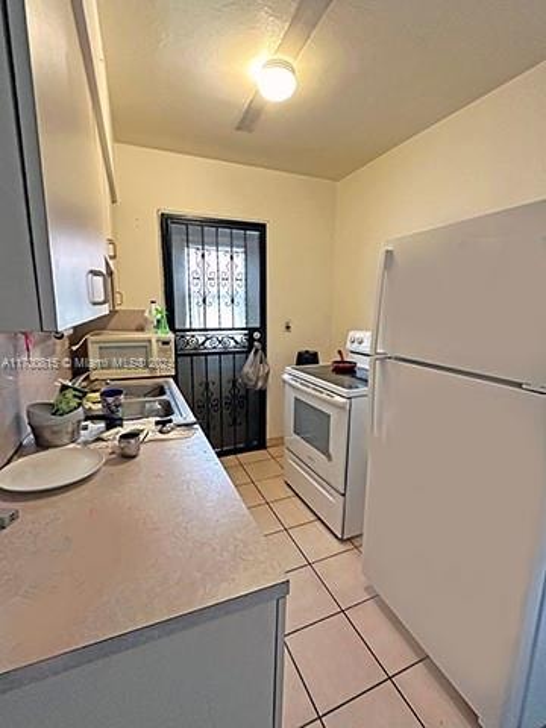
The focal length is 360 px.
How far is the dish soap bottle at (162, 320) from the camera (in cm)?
256.8
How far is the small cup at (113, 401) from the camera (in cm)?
146.4
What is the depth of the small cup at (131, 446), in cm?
119.4
